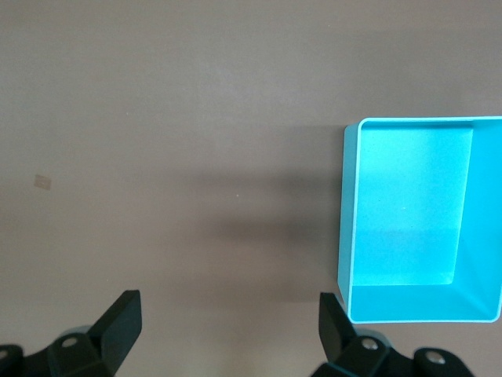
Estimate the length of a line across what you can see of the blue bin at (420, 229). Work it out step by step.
Actual size ≈ 33.1 cm
Edges: (420, 118), (420, 321)
Apparent size = 321 - 118 = 203 px
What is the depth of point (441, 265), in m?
0.565
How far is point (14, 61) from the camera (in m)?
0.508
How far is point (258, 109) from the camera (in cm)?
51.8
